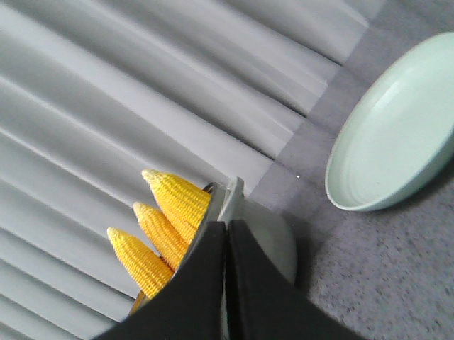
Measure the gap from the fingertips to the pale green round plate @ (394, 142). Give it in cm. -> 31.4 cm
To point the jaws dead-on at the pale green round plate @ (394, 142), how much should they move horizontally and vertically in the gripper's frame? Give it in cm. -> 18.0 cm to the right / 4.7 cm down
